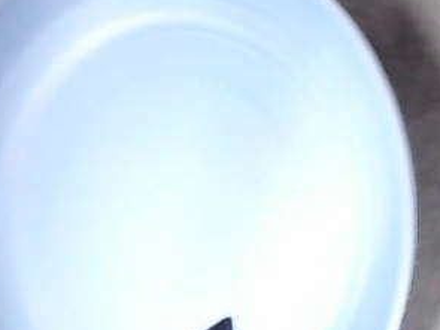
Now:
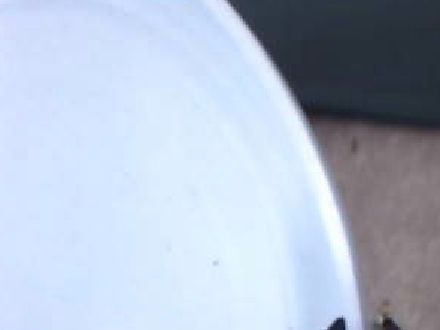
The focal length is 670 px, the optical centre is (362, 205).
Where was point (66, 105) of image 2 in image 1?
out of view
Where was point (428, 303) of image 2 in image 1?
out of view
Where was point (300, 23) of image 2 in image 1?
out of view
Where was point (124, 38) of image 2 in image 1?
out of view
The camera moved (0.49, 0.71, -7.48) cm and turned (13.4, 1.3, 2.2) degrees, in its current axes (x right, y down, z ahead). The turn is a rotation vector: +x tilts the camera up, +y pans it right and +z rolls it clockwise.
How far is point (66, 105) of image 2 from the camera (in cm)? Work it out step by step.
Match in image 1: out of view, so can't triangulate
Depth ≈ 16.6 cm
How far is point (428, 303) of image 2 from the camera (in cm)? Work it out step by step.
Match in image 1: out of view, so can't triangulate
Depth ≈ 29.0 cm
